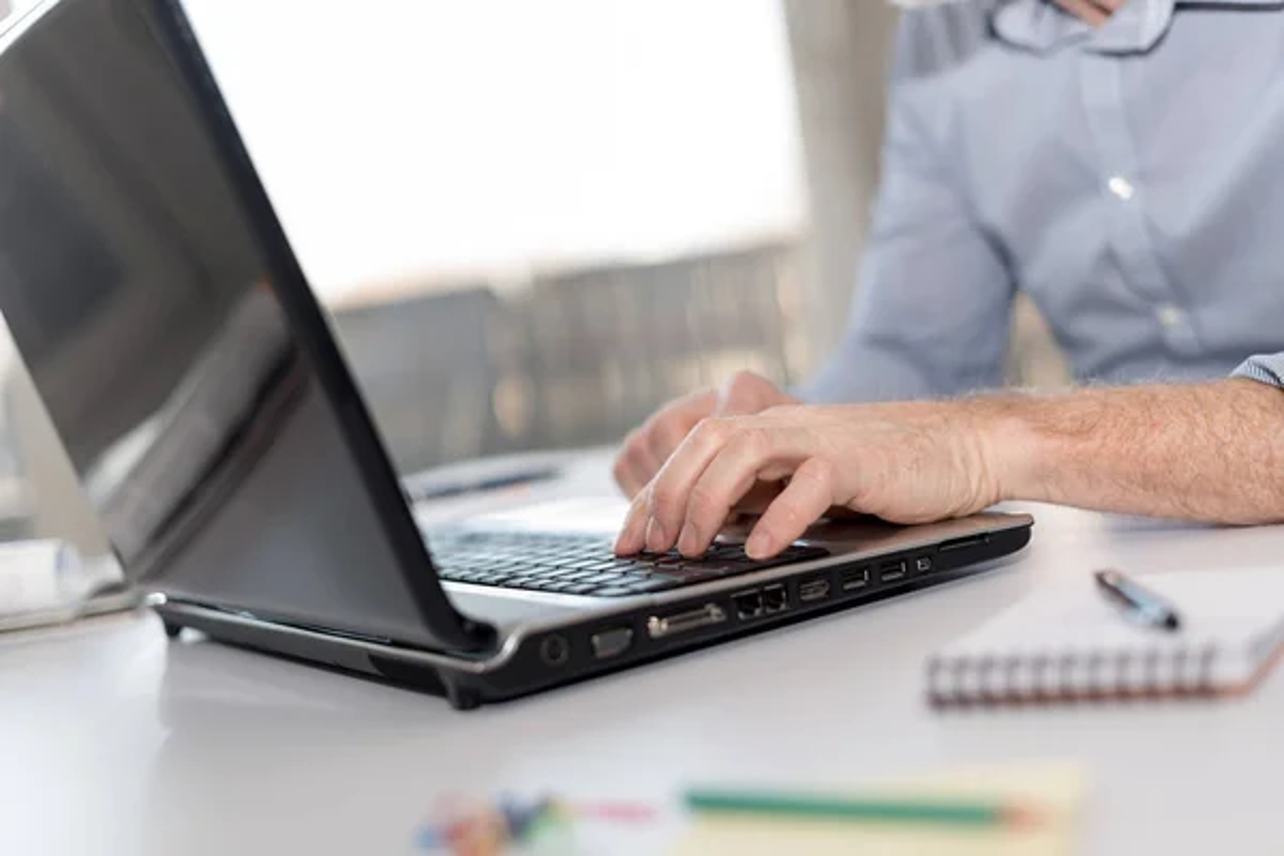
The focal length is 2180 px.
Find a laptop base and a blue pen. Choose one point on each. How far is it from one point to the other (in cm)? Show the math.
Laptop base: at (591, 636), depth ≈ 91.7 cm
Blue pen: at (1137, 602), depth ≈ 84.5 cm
Difference across the image ≈ 21.4 cm
Depth difference = 91.7 - 84.5 = 7.2 cm
Straight-line distance = sqrt(difference across the image^2 + depth difference^2) = sqrt(21.4^2 + 7.2^2) = 22.6 cm
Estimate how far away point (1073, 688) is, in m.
0.805
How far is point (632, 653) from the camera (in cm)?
93.0
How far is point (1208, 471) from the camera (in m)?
1.095
